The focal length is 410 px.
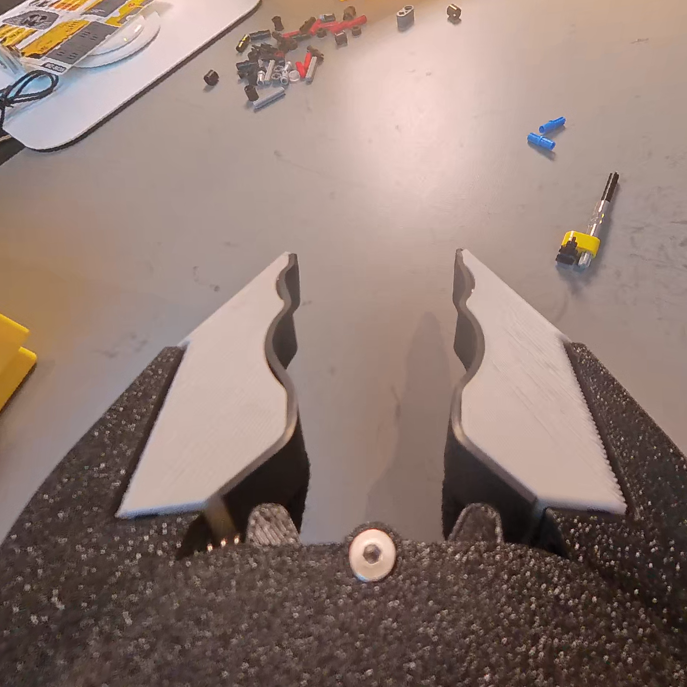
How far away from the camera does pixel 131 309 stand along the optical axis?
22.3 centimetres

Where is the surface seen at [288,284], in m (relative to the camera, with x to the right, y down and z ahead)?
(-0.016, -0.019, 0.122)

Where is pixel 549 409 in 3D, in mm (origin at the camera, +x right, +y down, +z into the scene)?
(40, 12, 76)

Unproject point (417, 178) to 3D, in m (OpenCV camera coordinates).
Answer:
(0.043, -0.094, 0.216)

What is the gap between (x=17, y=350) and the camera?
0.194 meters

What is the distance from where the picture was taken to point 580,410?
7.5 centimetres

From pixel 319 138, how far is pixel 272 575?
9.75 inches

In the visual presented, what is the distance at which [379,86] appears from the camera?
0.253 metres

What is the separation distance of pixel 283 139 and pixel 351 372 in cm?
16.5

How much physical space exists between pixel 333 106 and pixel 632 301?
21.3 centimetres

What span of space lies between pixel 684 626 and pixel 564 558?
14 mm

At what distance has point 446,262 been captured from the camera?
0.192 m

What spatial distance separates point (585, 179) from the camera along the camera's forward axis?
7.54 inches

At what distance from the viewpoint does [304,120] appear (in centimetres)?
25.5

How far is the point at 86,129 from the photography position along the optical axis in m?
0.290

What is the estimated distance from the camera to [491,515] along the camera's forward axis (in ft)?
0.202
